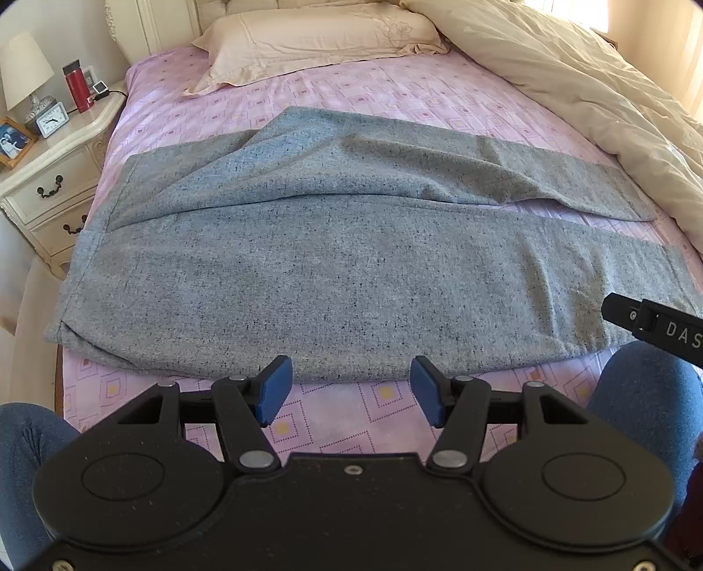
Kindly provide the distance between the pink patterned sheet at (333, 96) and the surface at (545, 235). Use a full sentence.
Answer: Measured point to point, the pink patterned sheet at (333, 96) and the surface at (545, 235) are 41.3 centimetres apart.
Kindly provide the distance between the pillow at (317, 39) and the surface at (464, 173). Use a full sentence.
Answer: Measured point to point, the pillow at (317, 39) and the surface at (464, 173) are 54.3 centimetres apart.
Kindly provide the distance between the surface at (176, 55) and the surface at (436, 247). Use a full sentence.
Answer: Measured point to point, the surface at (176, 55) and the surface at (436, 247) are 99.7 centimetres apart.
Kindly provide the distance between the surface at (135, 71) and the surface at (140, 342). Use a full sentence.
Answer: Measured point to point, the surface at (135, 71) and the surface at (140, 342) are 93.6 centimetres apart.
